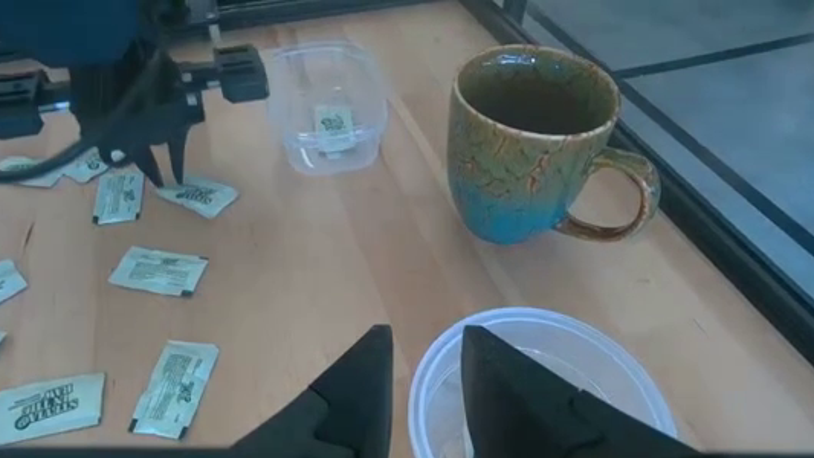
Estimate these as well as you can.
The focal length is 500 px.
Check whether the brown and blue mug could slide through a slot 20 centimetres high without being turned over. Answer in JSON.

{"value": true}

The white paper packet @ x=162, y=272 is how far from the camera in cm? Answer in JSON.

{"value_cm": 35.5}

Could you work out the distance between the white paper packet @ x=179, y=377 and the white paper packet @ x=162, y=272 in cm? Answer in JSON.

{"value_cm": 8.9}

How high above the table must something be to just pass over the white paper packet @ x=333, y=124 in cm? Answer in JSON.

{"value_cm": 3.4}

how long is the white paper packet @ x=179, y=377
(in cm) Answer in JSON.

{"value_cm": 5.9}

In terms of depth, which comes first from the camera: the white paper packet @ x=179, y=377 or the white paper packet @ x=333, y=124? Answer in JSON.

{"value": "white paper packet @ x=179, y=377"}

